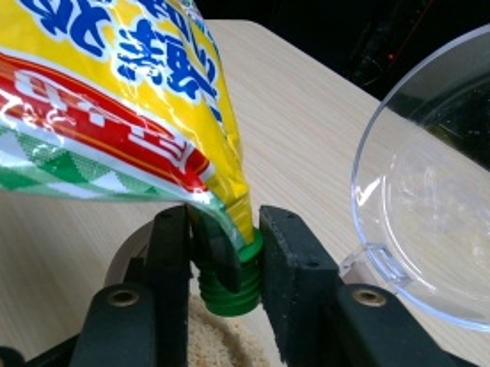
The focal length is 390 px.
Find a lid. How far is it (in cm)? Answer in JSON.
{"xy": [458, 179], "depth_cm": 12.1}
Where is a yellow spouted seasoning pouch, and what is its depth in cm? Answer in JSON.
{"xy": [36, 96], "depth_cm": 5.8}
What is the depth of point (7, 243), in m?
0.223
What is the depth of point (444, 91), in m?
0.118
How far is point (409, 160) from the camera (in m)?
0.129
